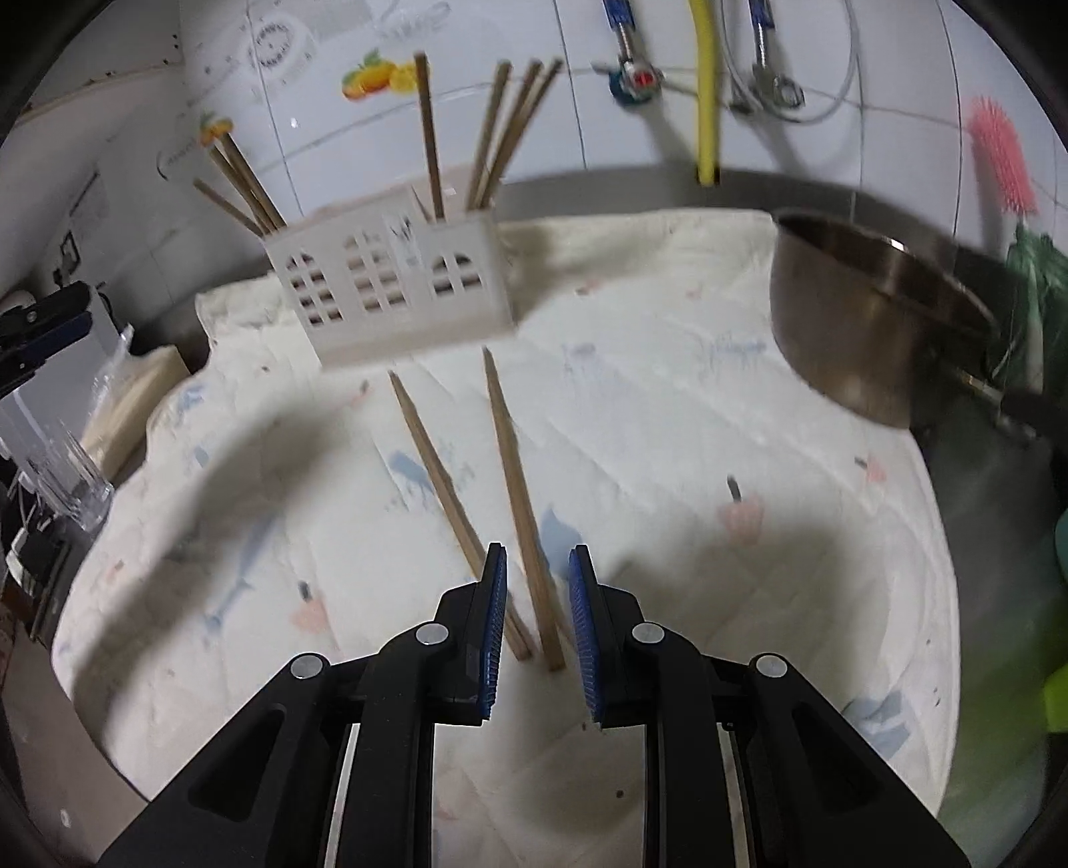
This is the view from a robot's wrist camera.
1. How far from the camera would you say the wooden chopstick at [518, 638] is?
0.153m or so.
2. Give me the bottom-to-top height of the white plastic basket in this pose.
I'd say 0.130m.
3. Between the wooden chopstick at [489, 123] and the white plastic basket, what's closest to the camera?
The closer one is the wooden chopstick.
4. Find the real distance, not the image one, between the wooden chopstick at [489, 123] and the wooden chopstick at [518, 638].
They're about 0.274m apart.
